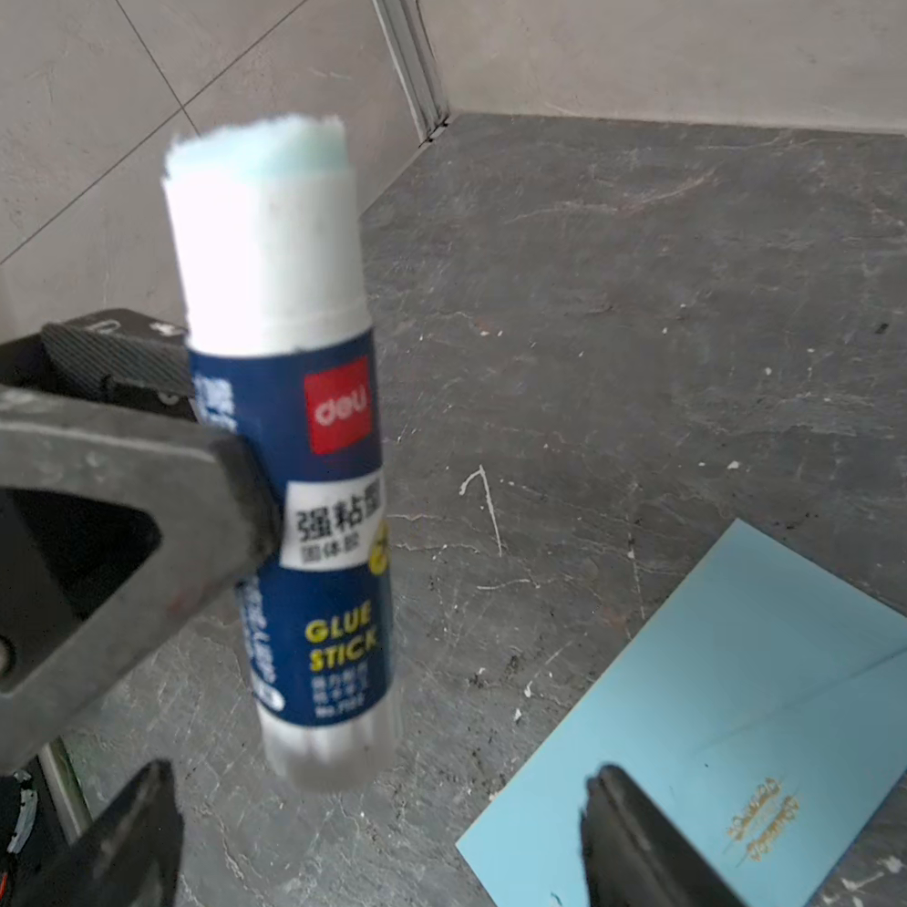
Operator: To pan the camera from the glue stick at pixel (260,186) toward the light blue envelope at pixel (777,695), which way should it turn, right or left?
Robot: Right
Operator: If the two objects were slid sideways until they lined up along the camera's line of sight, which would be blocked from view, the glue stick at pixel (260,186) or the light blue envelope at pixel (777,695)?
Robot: The light blue envelope
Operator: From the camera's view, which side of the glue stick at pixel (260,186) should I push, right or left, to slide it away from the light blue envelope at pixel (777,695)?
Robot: Right
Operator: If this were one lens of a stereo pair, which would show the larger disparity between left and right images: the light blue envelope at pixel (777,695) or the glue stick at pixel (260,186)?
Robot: The glue stick
